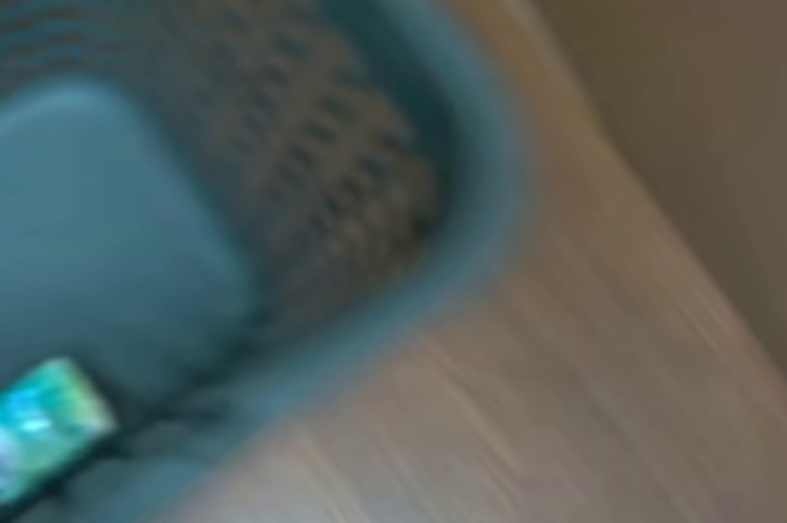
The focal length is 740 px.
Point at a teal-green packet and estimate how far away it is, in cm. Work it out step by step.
Location: (30, 430)
Opposite edges: (3, 390), (60, 472)
Apparent size = √((60 − 3)² + (472 − 390)²) = 100 px
True size ≈ 5.9 cm
Distance = focal length × true size / apparent size = 740 × 5.9 / 100 = 43.7 cm
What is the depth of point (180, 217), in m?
0.505
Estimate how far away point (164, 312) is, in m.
0.486
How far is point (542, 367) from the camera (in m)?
0.578
